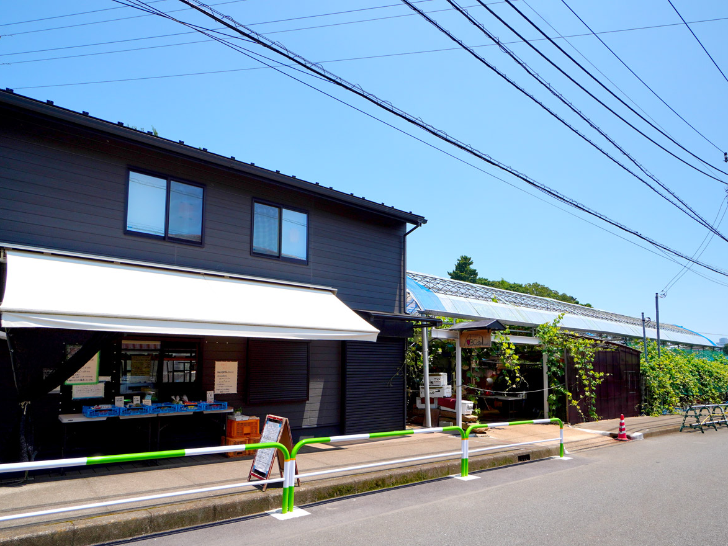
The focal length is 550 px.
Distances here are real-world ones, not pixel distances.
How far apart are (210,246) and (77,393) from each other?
349 cm

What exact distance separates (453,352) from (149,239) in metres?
10.1

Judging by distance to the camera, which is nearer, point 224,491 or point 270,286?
point 224,491

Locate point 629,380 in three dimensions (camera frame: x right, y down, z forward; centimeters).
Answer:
(948, 383, 1991)

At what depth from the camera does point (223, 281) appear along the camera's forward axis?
1040 cm

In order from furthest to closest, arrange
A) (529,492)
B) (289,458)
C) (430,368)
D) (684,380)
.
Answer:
(684,380) > (430,368) > (529,492) > (289,458)

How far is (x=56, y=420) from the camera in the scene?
8702 mm

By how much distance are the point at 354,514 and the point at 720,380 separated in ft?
85.1

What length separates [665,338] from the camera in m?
46.0

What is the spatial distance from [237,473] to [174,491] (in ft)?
5.73

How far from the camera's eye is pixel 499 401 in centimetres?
1842

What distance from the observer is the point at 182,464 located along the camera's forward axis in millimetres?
9218

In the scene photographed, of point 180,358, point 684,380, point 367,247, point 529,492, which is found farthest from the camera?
point 684,380

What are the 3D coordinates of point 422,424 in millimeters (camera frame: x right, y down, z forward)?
(1659, 4280, 15601)

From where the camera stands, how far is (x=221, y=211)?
36.2 feet

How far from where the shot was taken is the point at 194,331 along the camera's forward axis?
822 cm

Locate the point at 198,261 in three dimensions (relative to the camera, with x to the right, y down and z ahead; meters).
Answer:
(-3.19, -0.22, 10.57)

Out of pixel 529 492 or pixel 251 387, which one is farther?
pixel 251 387

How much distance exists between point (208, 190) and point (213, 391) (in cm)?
393

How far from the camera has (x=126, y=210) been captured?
9.79 metres

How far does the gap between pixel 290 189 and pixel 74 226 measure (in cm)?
448

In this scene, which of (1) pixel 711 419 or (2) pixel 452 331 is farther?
(1) pixel 711 419

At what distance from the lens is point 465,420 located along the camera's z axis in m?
15.1
